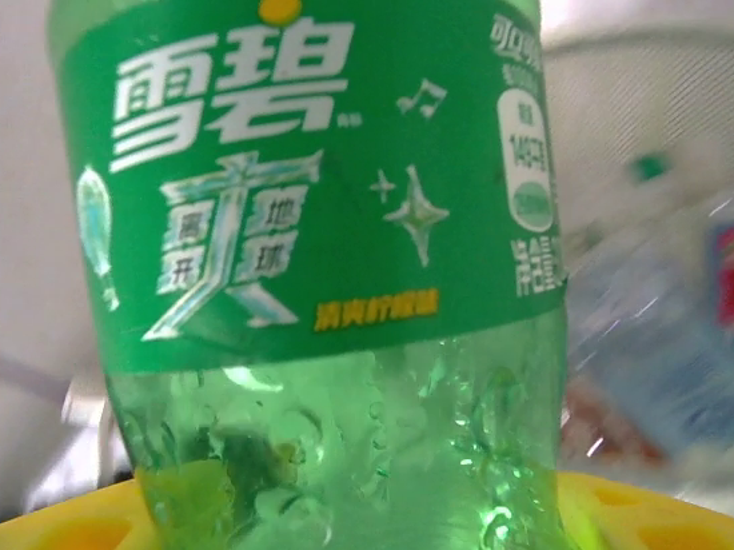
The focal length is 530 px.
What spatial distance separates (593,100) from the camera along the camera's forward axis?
327mm

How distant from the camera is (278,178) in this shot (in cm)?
5.7

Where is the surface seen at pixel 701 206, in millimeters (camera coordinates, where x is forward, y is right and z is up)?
(296, 193, 40)

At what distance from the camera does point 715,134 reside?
0.30 m

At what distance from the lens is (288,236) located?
0.06m

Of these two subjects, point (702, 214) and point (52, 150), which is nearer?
point (702, 214)

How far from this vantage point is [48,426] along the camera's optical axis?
671 mm

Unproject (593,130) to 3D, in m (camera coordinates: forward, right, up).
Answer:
(0.341, 0.148, 0.095)

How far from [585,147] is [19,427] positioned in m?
0.69

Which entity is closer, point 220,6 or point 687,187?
point 220,6

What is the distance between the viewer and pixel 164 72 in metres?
0.06

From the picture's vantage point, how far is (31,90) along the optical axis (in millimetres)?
582

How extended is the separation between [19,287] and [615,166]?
24.78 inches

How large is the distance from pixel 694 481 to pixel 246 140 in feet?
0.57

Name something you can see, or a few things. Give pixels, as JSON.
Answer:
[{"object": "green bottle", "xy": [331, 301]}]

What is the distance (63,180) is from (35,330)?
181 mm

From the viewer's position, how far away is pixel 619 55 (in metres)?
0.31
